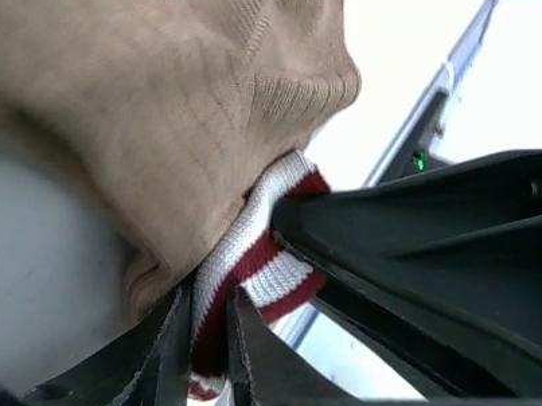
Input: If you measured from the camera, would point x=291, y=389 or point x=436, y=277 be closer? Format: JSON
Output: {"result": "point x=291, y=389"}
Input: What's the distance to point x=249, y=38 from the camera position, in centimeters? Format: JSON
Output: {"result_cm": 11.3}
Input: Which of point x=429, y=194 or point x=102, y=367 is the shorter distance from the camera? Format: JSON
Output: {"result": "point x=102, y=367"}
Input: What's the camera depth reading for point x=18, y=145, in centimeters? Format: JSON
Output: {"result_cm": 7.4}
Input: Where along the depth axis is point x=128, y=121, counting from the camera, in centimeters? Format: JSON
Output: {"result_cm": 9.4}
